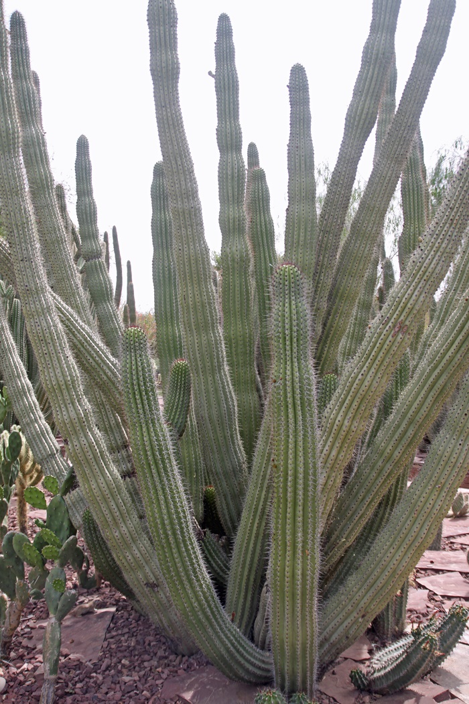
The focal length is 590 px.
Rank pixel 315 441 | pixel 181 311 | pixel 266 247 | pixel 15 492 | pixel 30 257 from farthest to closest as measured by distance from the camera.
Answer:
pixel 15 492
pixel 266 247
pixel 181 311
pixel 30 257
pixel 315 441

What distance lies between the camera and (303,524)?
2359 mm

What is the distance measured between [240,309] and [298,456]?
5.54 feet

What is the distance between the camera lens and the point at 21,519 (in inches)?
181

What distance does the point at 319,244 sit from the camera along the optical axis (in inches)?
141

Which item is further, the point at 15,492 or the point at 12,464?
the point at 15,492

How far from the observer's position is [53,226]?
3.74 m

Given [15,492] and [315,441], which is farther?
[15,492]

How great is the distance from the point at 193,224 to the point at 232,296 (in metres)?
0.71

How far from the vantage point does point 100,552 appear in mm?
3197

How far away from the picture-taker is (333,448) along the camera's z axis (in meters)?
2.60

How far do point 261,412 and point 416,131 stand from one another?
197cm

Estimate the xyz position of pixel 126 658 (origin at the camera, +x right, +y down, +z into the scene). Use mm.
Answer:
(-554, 1567, 3045)

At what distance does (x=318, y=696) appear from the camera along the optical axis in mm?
2719

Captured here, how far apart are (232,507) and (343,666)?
1.03 meters

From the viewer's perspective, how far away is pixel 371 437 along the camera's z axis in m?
3.46

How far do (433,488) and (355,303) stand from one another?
4.21ft

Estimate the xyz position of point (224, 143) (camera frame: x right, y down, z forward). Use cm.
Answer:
(-7, -140, 398)

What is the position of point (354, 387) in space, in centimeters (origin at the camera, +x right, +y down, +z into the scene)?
(52, 15, 258)

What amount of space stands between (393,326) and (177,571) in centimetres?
144

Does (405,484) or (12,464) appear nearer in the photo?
(405,484)

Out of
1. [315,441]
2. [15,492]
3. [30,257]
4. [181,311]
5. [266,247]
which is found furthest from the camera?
[15,492]

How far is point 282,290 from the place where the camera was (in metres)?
2.38
